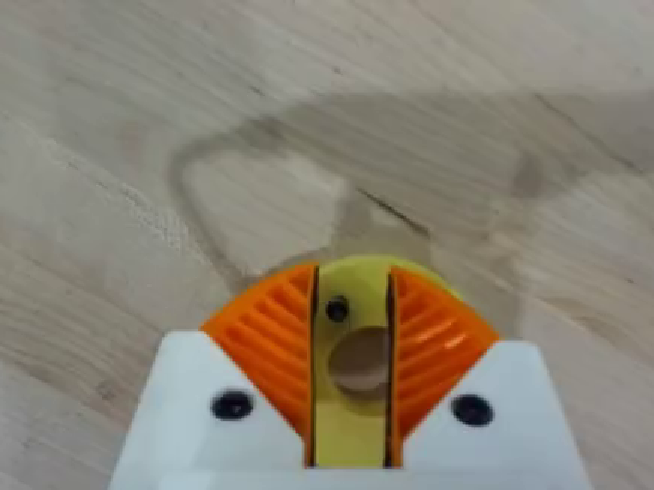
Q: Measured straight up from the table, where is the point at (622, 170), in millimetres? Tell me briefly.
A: Its height is 0 millimeters.
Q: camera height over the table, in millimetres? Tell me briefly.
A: The camera is at 226 millimeters.
